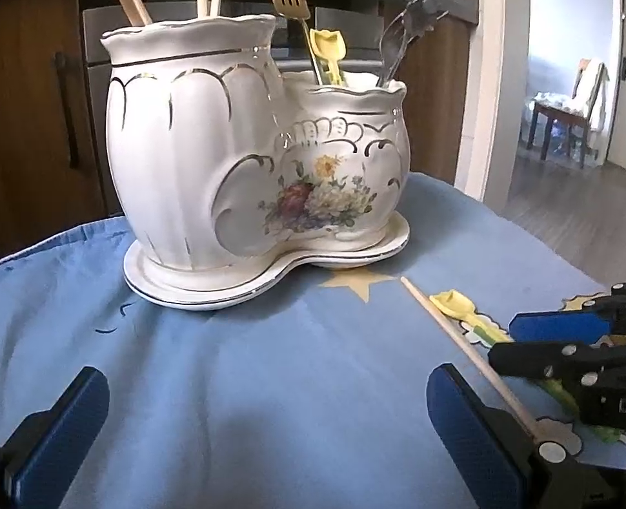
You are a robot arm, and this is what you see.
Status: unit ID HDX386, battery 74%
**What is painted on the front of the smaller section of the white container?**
A bouquet of flowers

**From the camera, how far is the spot at [226, 288]? No need to be exact.**
Roughly 8 inches from the viewpoint.

**Compute the depth of the white floral double-pot utensil holder seen at [262, 161] in camera coordinates. No need to be exact.**
Estimated at 7 inches.

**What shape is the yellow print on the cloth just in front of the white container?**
A star

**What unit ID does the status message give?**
The unit ID is HDX386.

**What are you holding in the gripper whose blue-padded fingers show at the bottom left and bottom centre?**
Nothing; there is open space between those fingers

